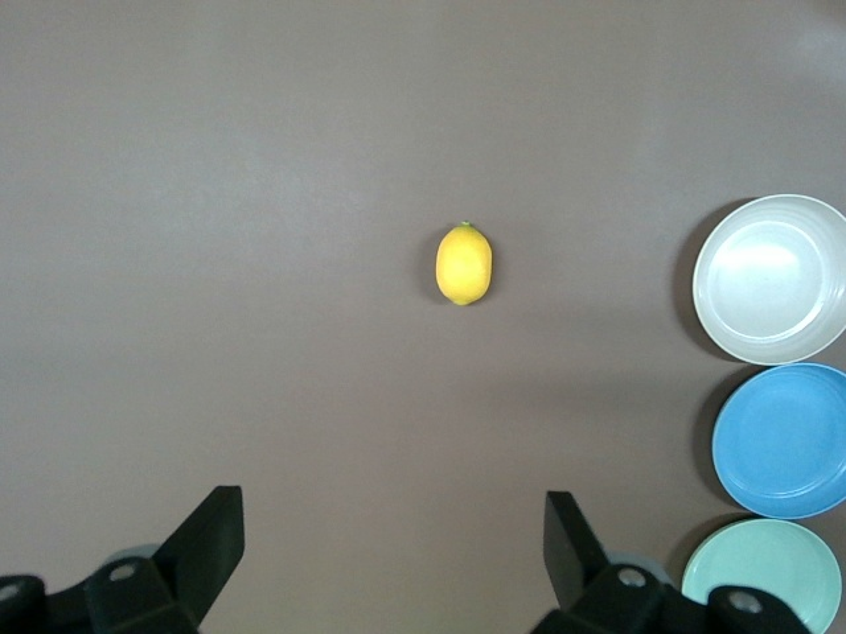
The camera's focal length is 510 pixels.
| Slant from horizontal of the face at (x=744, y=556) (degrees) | 1 degree |
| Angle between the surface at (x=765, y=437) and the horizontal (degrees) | 1 degree |
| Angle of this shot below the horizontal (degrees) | 83 degrees |
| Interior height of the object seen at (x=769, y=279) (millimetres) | 13 mm |
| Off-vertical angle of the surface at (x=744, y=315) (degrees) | 88 degrees |
